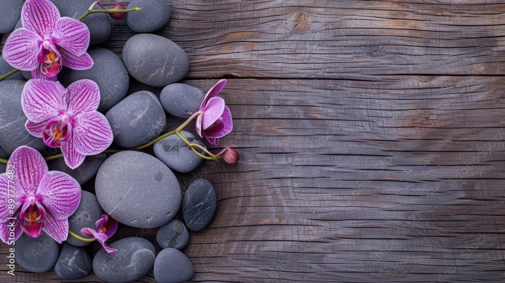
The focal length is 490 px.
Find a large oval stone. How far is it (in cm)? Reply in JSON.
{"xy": [137, 189], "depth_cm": 41.8}
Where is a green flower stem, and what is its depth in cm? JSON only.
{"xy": [104, 11], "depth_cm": 41.6}
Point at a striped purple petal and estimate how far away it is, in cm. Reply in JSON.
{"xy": [59, 194], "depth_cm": 40.0}
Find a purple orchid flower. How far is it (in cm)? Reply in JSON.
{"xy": [66, 118], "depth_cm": 39.1}
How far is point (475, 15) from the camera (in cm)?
45.7
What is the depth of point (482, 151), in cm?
44.9
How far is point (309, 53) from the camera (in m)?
0.454
